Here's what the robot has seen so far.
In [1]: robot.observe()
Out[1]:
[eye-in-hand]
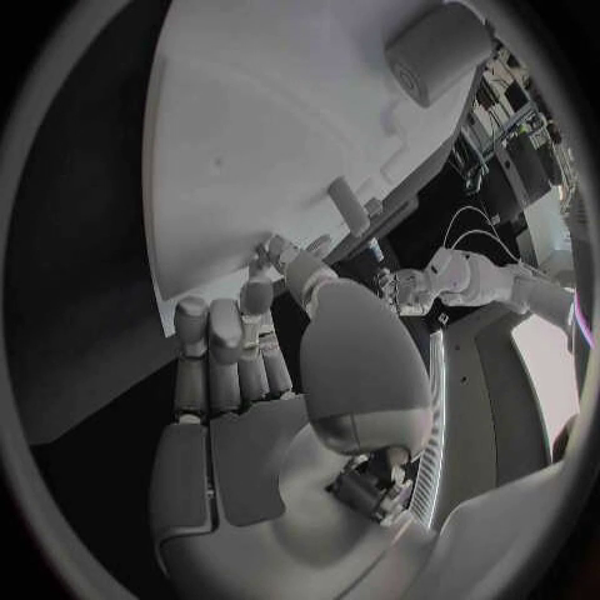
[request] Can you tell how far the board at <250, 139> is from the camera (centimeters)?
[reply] About 5.1 cm
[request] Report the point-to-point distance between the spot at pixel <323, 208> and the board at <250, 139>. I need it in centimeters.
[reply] About 12.0 cm
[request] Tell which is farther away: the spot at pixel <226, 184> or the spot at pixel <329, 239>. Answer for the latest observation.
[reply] The spot at pixel <329, 239>
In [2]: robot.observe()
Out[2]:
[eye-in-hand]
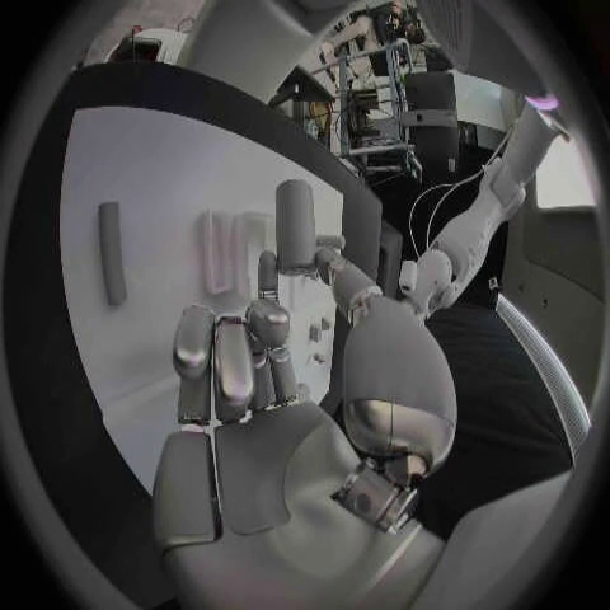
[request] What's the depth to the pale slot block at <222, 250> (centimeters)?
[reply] About 13.9 cm
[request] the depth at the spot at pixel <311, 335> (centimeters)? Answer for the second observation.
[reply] About 28.0 cm
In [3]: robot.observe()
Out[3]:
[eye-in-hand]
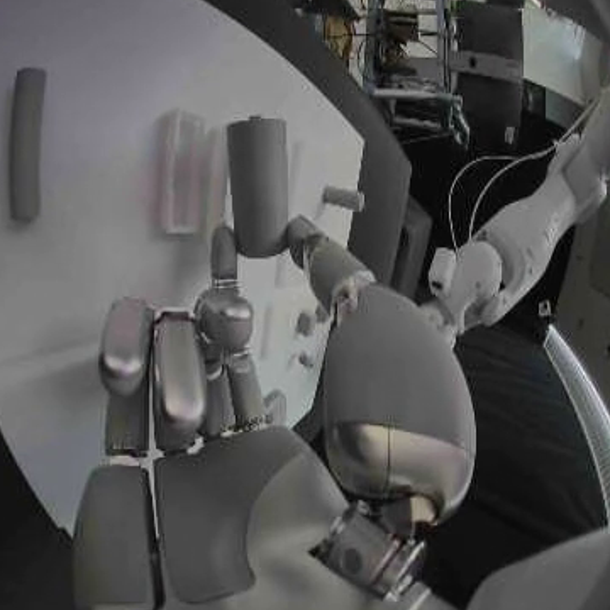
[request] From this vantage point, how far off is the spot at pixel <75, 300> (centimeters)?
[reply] About 7.8 cm
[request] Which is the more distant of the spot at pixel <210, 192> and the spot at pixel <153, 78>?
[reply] The spot at pixel <210, 192>
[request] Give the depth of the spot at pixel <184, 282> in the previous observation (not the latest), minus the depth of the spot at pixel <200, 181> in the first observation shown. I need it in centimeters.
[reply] 6.8 cm
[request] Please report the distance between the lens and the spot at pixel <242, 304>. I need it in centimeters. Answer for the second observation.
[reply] About 17.1 cm
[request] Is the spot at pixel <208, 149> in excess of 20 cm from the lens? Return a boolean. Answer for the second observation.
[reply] False
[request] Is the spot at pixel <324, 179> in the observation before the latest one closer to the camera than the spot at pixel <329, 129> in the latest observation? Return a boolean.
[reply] False
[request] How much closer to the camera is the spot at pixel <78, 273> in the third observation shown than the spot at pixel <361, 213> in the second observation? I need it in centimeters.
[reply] 35.3 cm
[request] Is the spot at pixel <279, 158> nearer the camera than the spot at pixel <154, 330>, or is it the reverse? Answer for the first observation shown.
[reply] The spot at pixel <279, 158>
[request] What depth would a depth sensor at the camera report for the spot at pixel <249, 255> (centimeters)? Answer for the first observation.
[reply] About 14.1 cm
